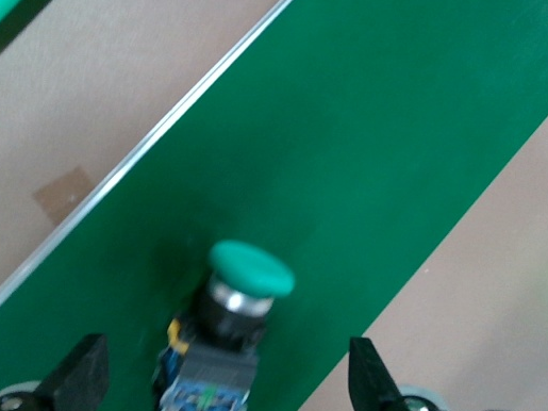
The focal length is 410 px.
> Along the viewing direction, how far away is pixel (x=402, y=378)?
33.8 cm or so.
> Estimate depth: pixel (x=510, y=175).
It's 33.4 cm away.
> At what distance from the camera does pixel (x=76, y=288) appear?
16.3 cm.
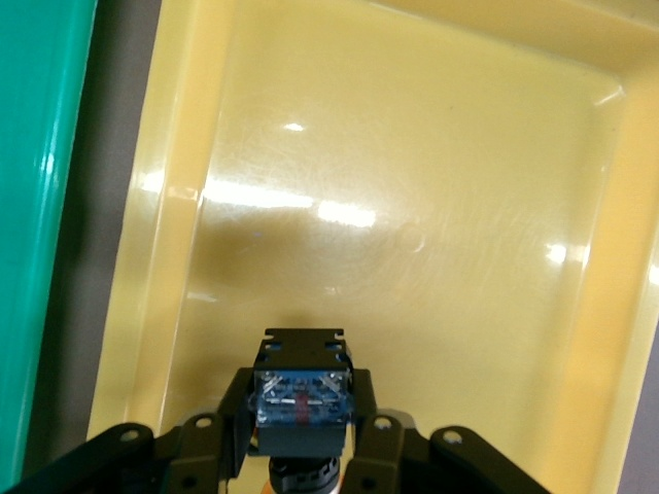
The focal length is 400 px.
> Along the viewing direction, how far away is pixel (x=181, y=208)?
18.3 cm or so.
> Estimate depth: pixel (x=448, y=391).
It's 22.2 cm away.
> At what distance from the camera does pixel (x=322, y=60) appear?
19.6 cm.
